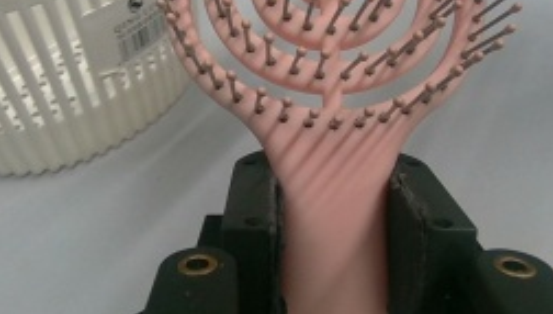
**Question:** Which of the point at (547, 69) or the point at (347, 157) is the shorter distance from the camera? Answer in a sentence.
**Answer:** From the camera's viewpoint, the closer of the point at (547, 69) and the point at (347, 157) is the point at (347, 157).

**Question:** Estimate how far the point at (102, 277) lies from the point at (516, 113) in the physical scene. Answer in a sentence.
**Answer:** A string stretched from the point at (516, 113) to the point at (102, 277) would measure 22.2 centimetres.

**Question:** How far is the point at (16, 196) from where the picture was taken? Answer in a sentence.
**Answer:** Looking through the camera, the point at (16, 196) is about 21.7 centimetres away.

